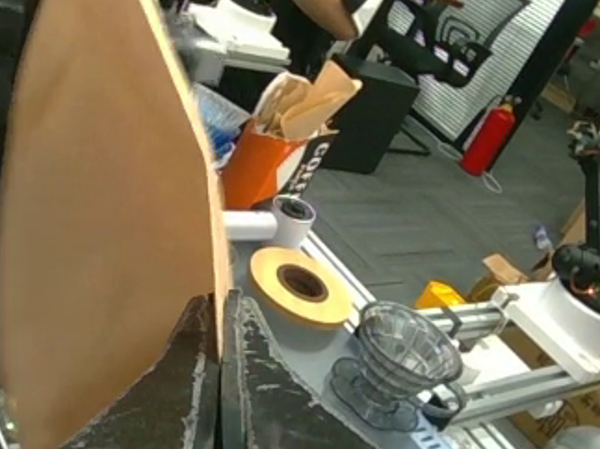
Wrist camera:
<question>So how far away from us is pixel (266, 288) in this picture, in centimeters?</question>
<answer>Approximately 81.4 cm.</answer>
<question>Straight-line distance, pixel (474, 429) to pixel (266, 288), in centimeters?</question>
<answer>Approximately 25.3 cm.</answer>
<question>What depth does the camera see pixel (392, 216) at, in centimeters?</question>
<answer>Approximately 315.1 cm.</answer>
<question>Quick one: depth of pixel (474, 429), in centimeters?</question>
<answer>Approximately 82.8 cm.</answer>
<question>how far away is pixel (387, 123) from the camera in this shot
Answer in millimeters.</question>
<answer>Approximately 3361 mm.</answer>
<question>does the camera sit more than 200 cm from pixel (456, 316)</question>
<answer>No.</answer>
